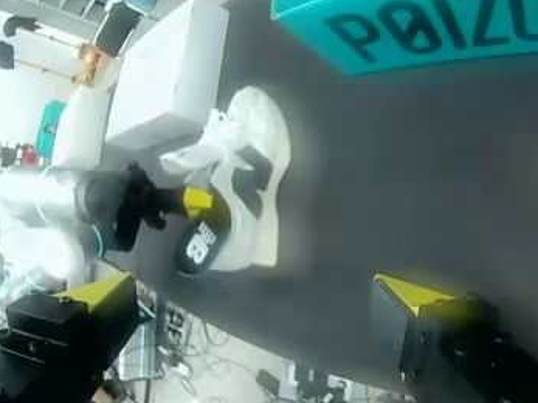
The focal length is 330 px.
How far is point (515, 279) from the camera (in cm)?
23.7
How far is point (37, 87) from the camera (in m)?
3.676
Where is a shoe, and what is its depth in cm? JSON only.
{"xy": [231, 236], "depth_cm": 42.0}
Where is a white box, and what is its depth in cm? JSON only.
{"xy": [169, 72], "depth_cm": 62.4}
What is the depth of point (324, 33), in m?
0.346
